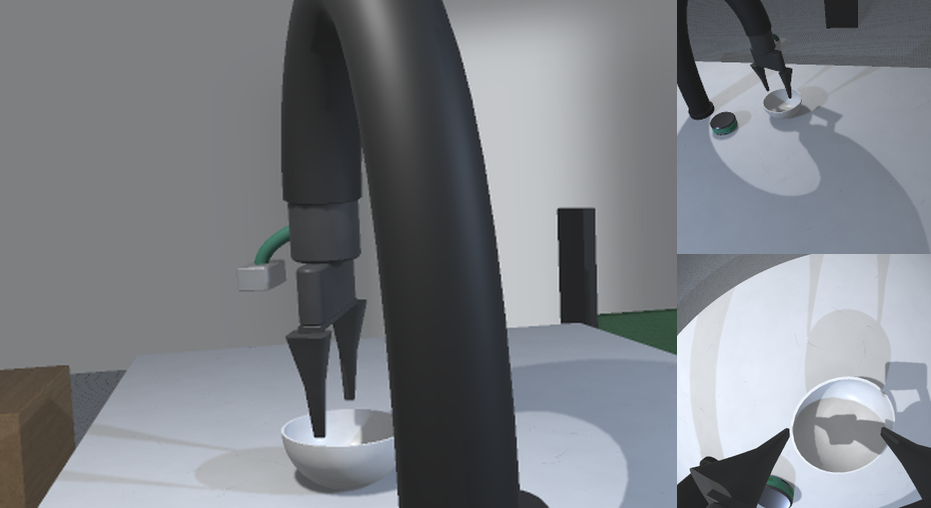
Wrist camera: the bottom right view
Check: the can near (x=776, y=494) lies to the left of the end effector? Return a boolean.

true

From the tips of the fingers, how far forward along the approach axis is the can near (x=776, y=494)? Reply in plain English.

The gripper's remaining advance to be level with the can near (x=776, y=494) is 0.023m.

